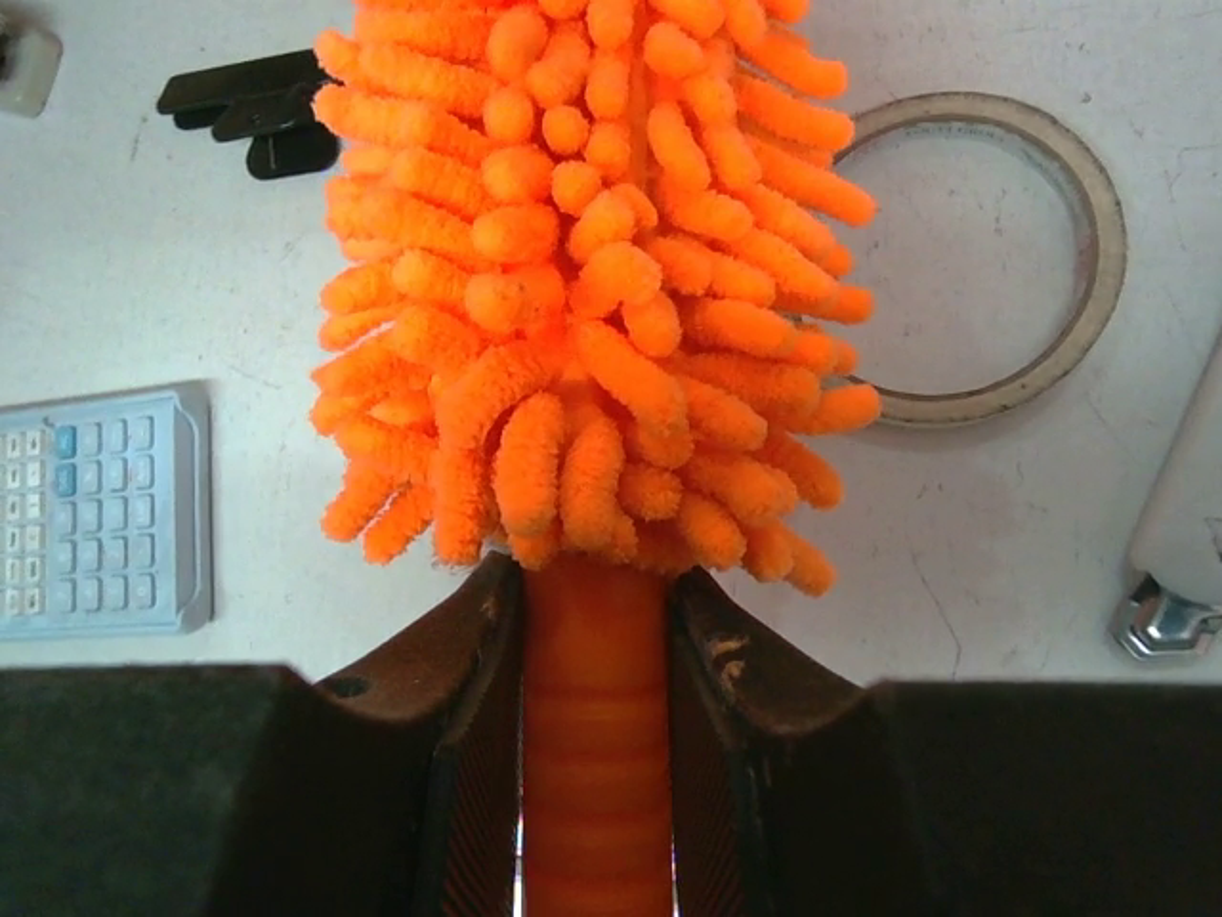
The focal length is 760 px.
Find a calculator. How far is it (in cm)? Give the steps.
Location: (104, 476)
Endpoints: (102, 395), (106, 632)
Size in the image = √((106 − 102)² + (632 − 395)²) = 237 px
True size ≈ 8.0 cm
Distance from the camera = focal length × true size ÷ size in the image = 760 × 8.0 ÷ 237 = 25.7 cm
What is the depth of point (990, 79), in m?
0.21
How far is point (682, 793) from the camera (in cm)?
9.8
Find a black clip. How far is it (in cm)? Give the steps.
Location: (256, 100)
Endpoints: (238, 63), (257, 178)
Size in the image = √((257 − 238)² + (178 − 63)²) = 117 px
True size ≈ 4.1 cm
Distance from the camera = focal length × true size ÷ size in the image = 760 × 4.1 ÷ 117 = 26.6 cm
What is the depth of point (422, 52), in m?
0.12
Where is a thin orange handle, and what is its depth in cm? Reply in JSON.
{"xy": [596, 740], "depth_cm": 11.1}
